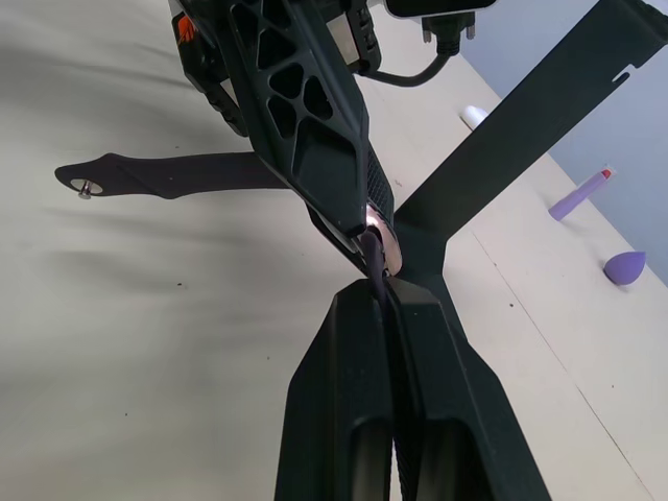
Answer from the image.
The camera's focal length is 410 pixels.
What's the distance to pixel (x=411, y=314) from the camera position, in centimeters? 7.1cm.
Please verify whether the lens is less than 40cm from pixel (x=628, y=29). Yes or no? Yes.
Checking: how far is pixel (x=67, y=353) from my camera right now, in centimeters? 13.3cm.
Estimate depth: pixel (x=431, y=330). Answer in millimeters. 69mm.
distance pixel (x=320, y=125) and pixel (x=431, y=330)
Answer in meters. 0.053m.
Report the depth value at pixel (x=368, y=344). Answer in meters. 0.066m.
